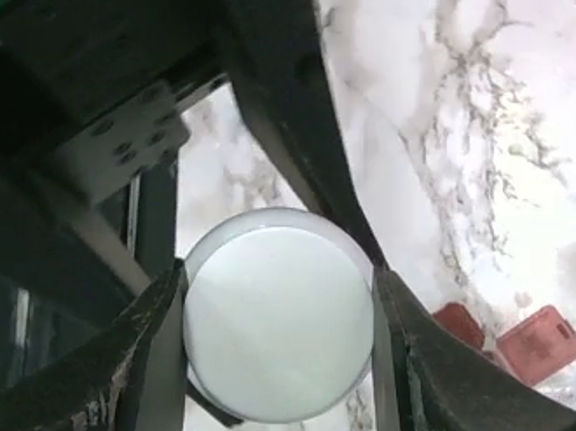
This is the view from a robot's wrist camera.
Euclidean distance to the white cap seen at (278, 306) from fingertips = 0.6in
